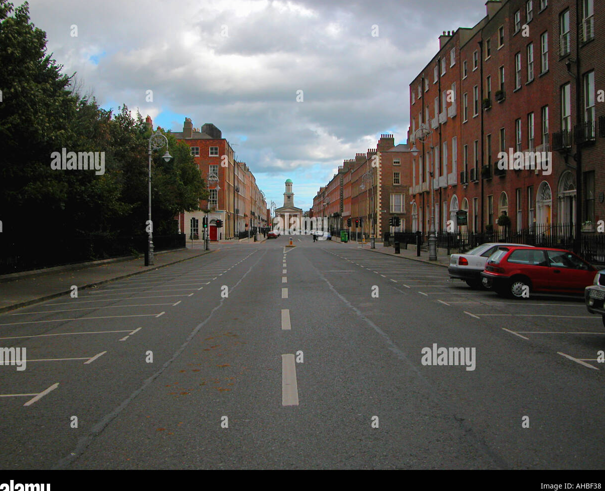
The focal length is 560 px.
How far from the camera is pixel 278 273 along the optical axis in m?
24.5

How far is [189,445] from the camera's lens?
4.55 m

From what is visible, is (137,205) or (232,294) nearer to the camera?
(232,294)

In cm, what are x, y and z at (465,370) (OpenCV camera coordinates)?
(213, 164, 729)

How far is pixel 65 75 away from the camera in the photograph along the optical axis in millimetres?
29052

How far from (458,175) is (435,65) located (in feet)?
40.3

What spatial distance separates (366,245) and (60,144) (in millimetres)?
47817

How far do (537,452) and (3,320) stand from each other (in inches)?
466

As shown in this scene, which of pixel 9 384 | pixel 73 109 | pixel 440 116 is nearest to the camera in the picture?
pixel 9 384

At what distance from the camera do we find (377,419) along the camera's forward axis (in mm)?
5207

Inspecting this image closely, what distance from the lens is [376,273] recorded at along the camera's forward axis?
2477cm

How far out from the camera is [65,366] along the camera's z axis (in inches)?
304

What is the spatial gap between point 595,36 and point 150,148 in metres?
22.3

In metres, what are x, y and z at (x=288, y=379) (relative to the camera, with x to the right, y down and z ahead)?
(-0.17, 1.61, 6.70)

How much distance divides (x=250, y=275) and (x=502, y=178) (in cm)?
1835

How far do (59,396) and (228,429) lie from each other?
7.85 ft

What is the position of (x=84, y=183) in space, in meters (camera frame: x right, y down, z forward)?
(-9.82, -2.78, 25.12)

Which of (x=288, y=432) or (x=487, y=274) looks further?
(x=487, y=274)

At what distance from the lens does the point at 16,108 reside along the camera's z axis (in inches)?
724

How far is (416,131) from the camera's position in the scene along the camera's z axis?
48095 mm

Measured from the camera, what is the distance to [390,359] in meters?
7.85
